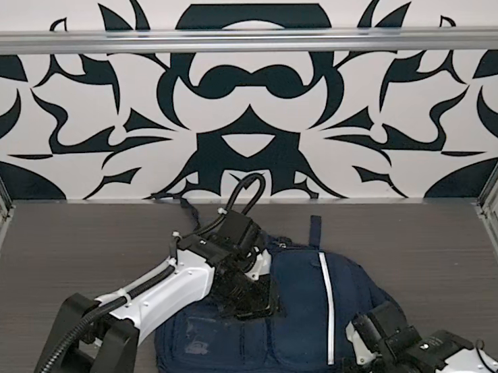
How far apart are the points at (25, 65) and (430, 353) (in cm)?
90.1
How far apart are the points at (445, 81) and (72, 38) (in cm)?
74.9
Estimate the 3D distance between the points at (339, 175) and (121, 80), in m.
0.55
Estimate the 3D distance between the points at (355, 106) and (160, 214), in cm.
51.6
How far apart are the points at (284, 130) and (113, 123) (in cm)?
38.0
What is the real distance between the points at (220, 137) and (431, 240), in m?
0.55
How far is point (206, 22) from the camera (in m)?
0.96
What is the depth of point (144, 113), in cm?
111.7
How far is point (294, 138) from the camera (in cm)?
116.3
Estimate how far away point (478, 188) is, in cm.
127.5
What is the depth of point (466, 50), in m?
1.00
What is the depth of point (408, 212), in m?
1.26
